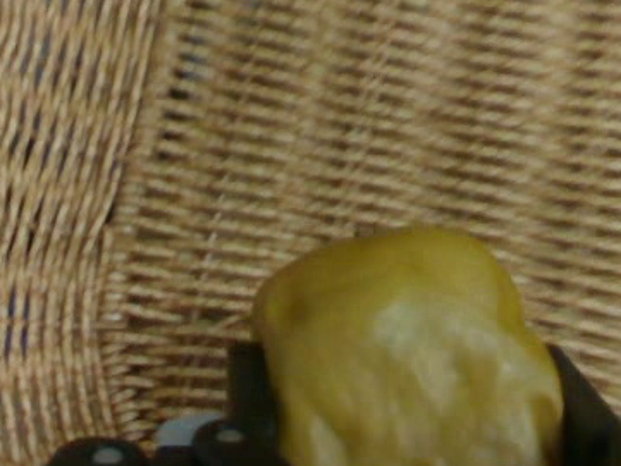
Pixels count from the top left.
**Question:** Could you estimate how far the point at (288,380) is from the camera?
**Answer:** It's 161 mm away.

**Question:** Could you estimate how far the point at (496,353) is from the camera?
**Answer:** It's 158 mm away.

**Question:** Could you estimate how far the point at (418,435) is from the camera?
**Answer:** It's 154 mm away.

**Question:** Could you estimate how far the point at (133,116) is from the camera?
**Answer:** It's 271 mm away.

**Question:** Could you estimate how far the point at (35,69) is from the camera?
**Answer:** It's 255 mm away.

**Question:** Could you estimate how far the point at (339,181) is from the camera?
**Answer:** It's 271 mm away.

